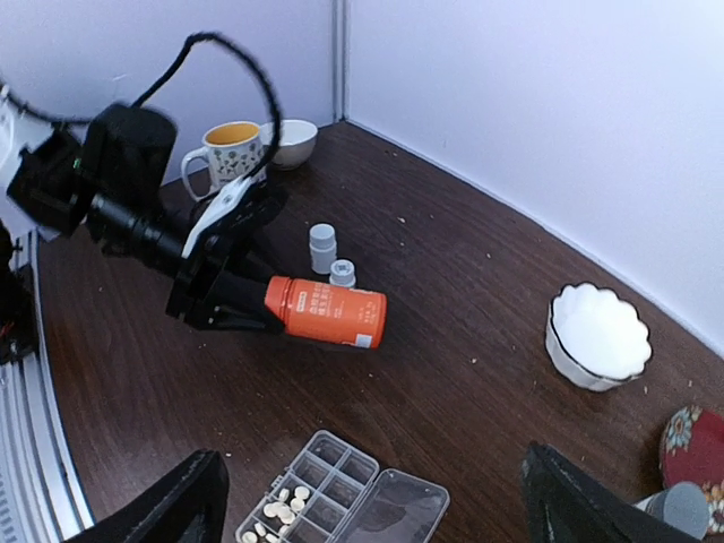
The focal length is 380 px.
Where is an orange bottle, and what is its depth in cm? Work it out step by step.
Location: (320, 311)
Endpoints: (265, 302), (384, 323)
Apparent size = sqrt((384 - 265)^2 + (323 - 302)^2) = 121 px
True size ≈ 10.6 cm
Distance = focal length * true size / apparent size = 380 * 10.6 / 121 = 33.3 cm
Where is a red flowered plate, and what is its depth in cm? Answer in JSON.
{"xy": [682, 430], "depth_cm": 30.6}
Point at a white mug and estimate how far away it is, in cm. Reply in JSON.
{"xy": [232, 149], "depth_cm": 49.2}
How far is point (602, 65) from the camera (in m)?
0.412
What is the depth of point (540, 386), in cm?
37.2
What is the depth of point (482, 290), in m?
0.472
